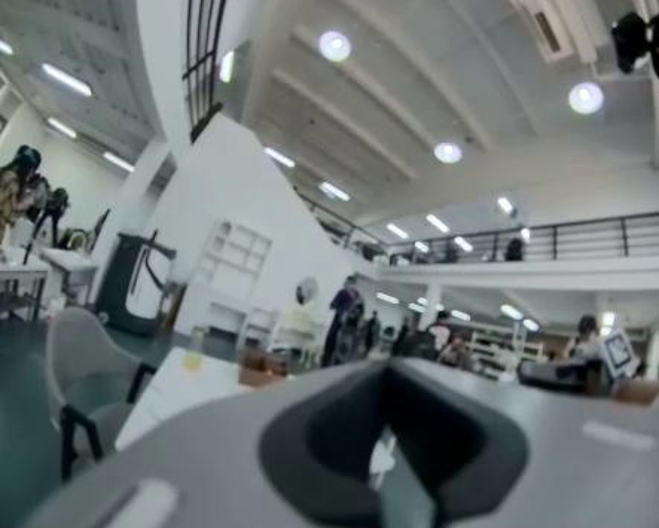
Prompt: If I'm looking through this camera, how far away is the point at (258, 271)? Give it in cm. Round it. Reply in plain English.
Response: The point at (258, 271) lies at roughly 404 centimeters from the camera.

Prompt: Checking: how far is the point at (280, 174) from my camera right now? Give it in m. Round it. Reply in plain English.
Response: The distance from the camera to the point at (280, 174) is 4.23 meters.

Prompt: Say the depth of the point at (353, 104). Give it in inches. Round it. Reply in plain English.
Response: From the viewpoint of this photo, the point at (353, 104) is 211 inches away.

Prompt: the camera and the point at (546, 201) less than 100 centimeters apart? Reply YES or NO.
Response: NO

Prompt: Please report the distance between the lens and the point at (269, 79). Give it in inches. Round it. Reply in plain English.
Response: The camera is separated from the point at (269, 79) by 200 inches.

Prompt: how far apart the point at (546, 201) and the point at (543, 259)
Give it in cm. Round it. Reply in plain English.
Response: Measured in 3D, the distance from the point at (546, 201) to the point at (543, 259) is 134 centimeters.

